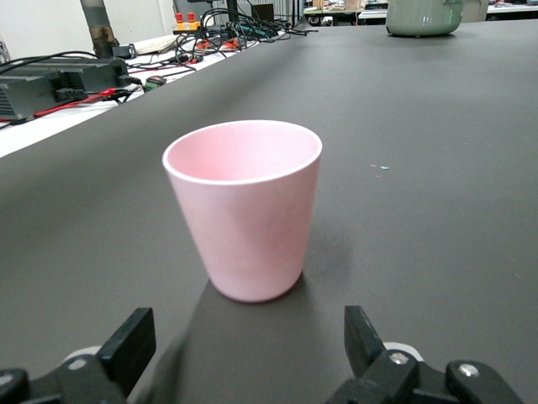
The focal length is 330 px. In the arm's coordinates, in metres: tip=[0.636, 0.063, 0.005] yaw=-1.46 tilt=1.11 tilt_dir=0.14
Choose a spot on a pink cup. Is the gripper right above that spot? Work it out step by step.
Pink cup: pixel (236, 226)
Going straight down, the gripper lands at: (251, 331)
Gap right in the picture ≈ -0.001 m
Gap up in the picture ≈ 0.009 m
Picture right, in the arm's axes = (cos(yaw), sin(yaw)) = (cos(-1.46), sin(-1.46)) = (0.111, -0.994)
Picture up, in the arm's axes = (-sin(yaw), cos(yaw)) = (0.994, 0.111)
Move = gap right × picture right + gap up × picture up = -0.001 × (0.111, -0.994) + 0.009 × (0.994, 0.111) = (0.009, 0.002) m
Goal = tip + move = (0.636, 0.063) + (0.009, 0.002) = (0.645, 0.065) m
Length of the move = √(0.009² + 0.002²) = 0.009 m
Lined up (within 0.02 m)? 0.009 < 0.02, so yes
